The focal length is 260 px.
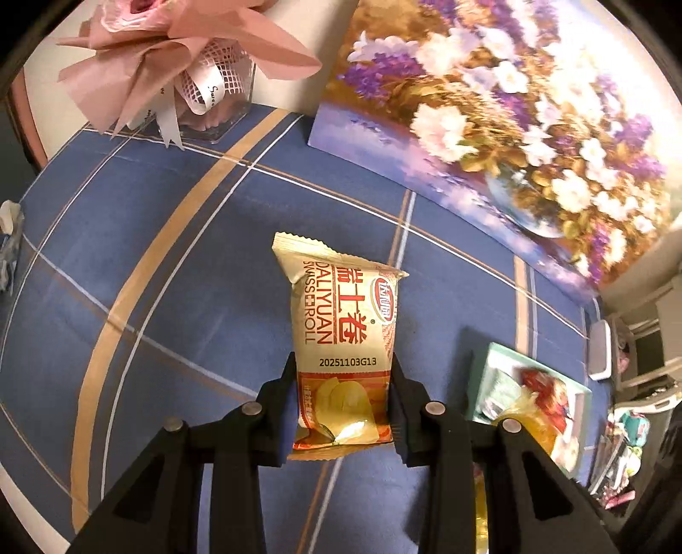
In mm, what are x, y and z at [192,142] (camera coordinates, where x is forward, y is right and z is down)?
(272, -202, -204)

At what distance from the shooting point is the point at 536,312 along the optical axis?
1.030 ft

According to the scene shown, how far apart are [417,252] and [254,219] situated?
18.3 centimetres

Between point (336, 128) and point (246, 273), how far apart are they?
0.704 feet

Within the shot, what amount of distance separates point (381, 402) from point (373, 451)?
0.14 meters

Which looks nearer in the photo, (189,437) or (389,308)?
(189,437)

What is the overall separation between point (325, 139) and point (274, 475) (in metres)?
0.38

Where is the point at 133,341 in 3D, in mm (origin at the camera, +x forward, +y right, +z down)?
(176, -184, 43)

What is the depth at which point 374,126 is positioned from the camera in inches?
10.66

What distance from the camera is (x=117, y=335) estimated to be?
0.17m

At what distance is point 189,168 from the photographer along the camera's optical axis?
0.26 metres

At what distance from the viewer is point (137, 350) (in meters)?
0.17

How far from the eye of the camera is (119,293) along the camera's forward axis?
0.606 feet

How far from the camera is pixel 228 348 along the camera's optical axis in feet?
0.66

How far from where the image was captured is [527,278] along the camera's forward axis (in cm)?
33.5

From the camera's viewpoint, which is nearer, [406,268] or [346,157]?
[406,268]

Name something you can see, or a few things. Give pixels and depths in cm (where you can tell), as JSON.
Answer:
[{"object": "mint green box", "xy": [482, 375], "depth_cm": 21.7}, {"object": "table", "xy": [179, 273], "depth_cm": 21.0}, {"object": "pink wrapped bouquet", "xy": [171, 56]}, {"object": "floral painting", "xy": [503, 128], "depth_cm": 21.7}]

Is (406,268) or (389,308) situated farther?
(406,268)
